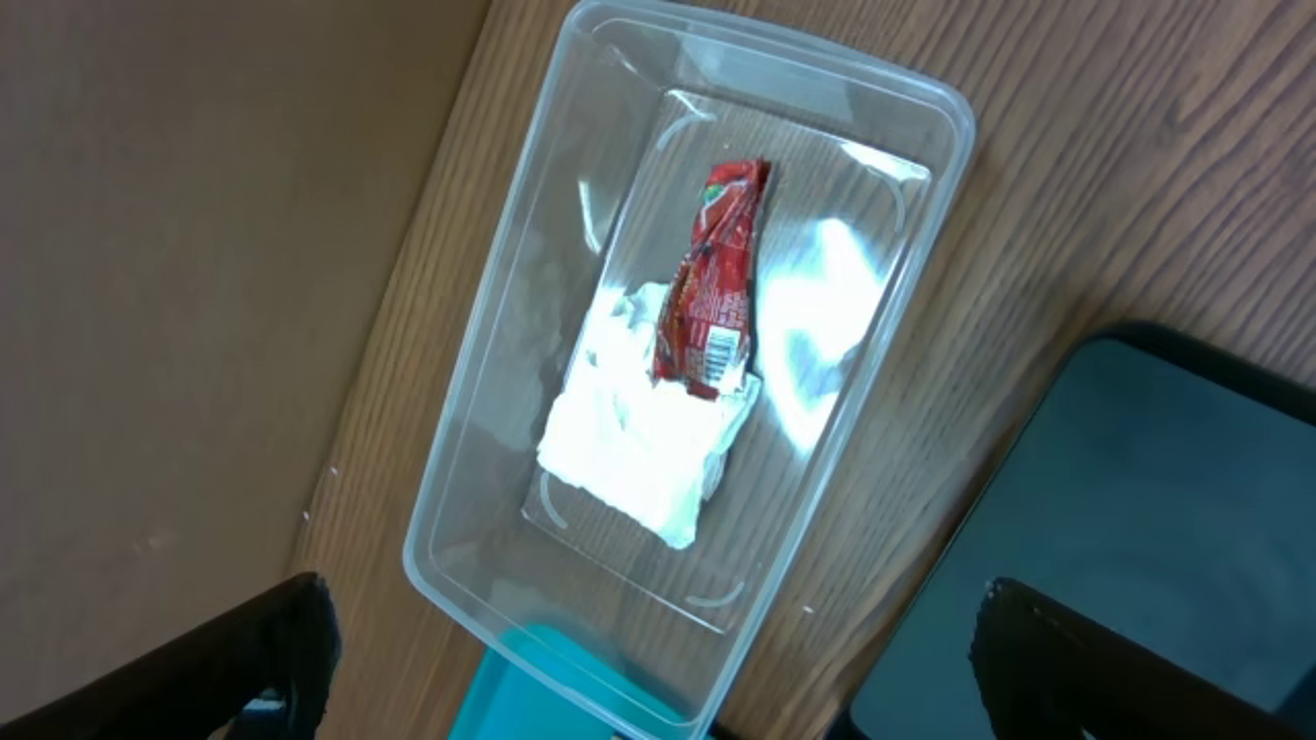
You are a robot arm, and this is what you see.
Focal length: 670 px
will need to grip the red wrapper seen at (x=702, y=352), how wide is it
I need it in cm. I'd estimate 4.0 cm.
